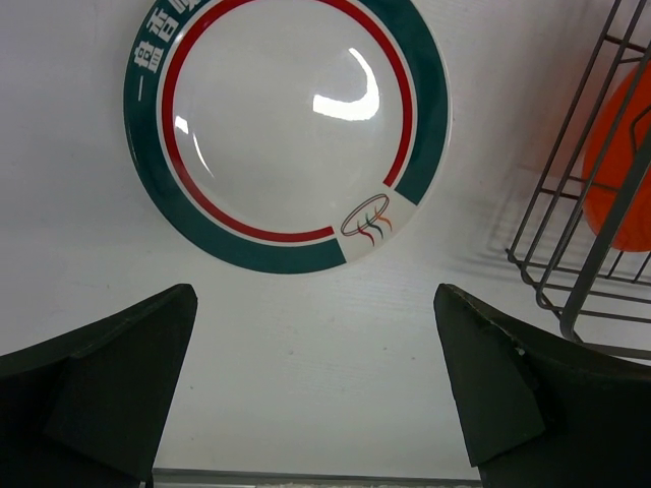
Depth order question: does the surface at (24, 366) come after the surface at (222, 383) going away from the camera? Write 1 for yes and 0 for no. 0
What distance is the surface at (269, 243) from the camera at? about 27.6 cm
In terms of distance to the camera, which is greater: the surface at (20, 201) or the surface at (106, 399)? the surface at (20, 201)
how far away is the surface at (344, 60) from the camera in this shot about 24.7 cm
